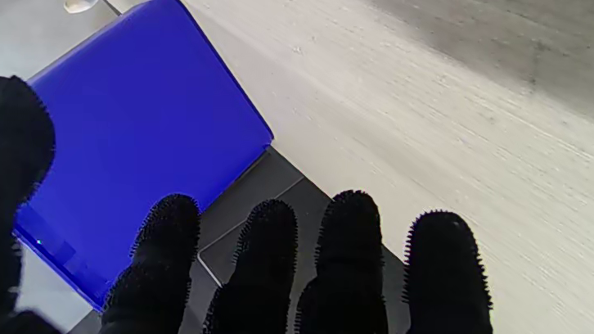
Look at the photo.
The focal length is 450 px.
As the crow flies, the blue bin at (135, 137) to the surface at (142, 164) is 2.7 cm.
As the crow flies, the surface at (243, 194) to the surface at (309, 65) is 31.9 cm.
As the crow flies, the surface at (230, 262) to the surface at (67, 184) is 22.5 cm.
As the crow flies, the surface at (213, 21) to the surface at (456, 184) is 22.4 cm.
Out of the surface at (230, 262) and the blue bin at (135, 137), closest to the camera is the blue bin at (135, 137).
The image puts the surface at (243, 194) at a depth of 57.5 cm.
